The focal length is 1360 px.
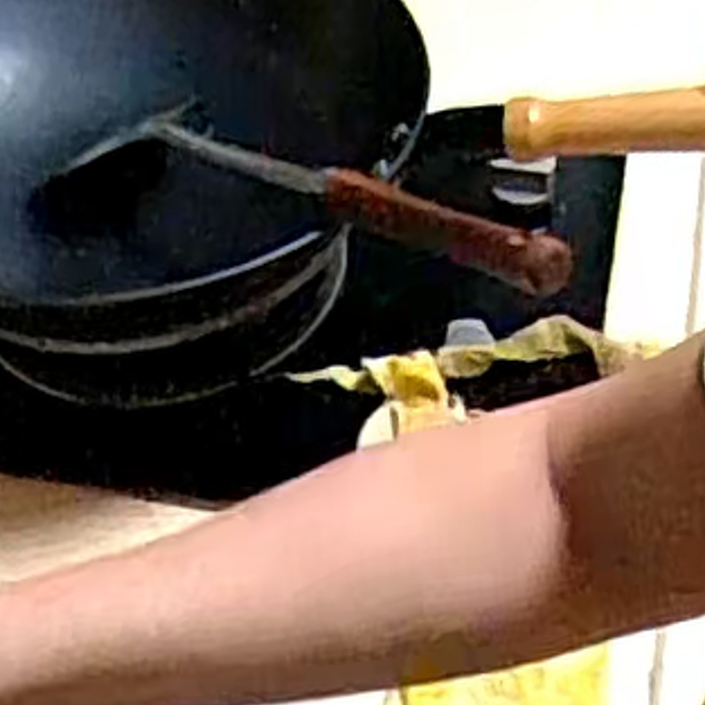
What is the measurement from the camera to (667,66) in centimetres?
128.8

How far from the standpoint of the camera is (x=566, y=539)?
408mm

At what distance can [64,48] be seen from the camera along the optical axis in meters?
0.80

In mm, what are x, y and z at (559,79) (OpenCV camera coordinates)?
(195, -257, 1269)

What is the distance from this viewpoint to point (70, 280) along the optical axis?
0.75 metres

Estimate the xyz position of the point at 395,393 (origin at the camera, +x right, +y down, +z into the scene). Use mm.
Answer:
(23, 21, 725)

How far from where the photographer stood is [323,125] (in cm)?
80.1

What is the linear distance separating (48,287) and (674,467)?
0.45 m

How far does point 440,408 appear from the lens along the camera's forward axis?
2.388 ft

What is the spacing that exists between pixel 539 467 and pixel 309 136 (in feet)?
1.45

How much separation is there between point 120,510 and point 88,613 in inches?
11.10

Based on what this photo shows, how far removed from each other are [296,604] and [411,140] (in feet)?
1.03

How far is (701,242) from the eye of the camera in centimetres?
84.0

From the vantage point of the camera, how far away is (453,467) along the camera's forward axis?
0.42 m

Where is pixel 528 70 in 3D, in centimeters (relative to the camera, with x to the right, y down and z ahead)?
(16.3, -26.1, 124.9)

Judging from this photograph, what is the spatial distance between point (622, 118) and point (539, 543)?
28.0 cm

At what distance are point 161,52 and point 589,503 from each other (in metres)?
0.47

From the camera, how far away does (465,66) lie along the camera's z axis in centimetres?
122.5
